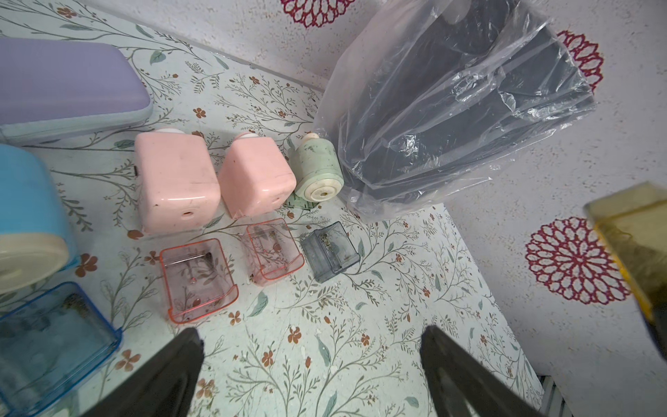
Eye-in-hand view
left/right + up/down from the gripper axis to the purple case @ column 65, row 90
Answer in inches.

Left: 8.3 in, up: 3.2 in

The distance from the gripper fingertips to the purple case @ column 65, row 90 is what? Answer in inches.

Approx. 10.7 in

